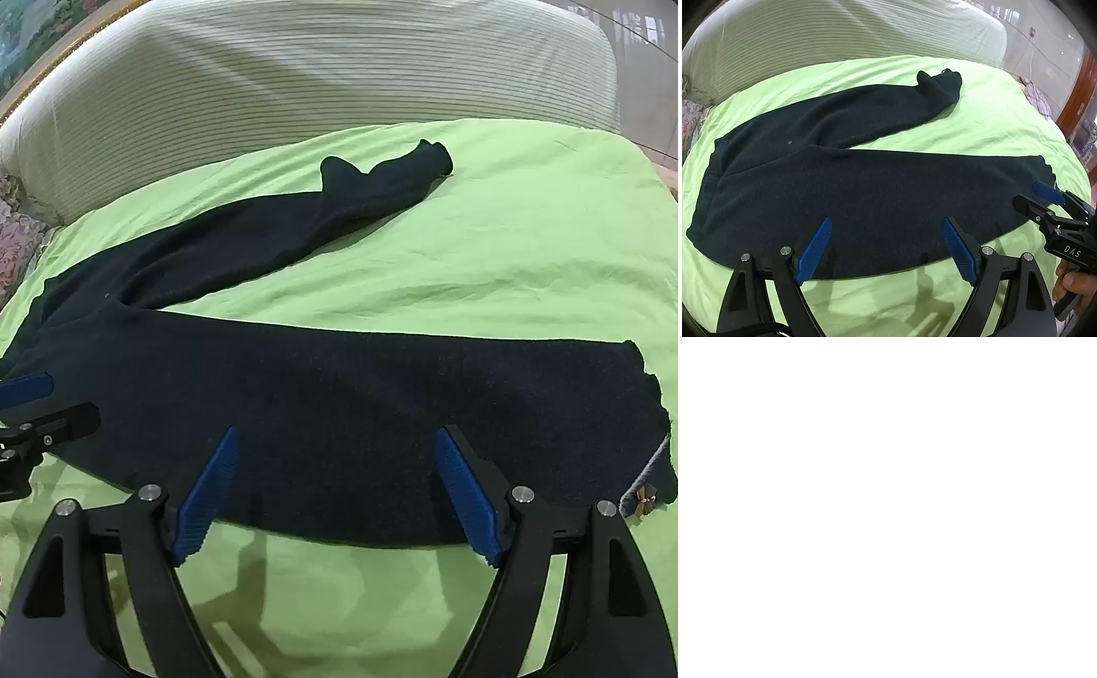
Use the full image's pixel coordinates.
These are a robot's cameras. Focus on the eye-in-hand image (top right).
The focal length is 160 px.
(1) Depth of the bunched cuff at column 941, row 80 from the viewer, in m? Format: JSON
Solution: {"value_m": 0.329}
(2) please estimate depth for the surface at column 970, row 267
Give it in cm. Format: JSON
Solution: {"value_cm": 6.3}
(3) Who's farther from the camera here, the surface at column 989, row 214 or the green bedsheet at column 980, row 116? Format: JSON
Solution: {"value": "green bedsheet at column 980, row 116"}
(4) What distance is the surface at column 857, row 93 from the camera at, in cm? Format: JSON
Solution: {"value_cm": 27.6}
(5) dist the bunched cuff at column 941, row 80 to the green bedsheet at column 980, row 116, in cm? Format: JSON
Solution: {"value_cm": 13.0}
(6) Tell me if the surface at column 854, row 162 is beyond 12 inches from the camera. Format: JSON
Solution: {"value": false}
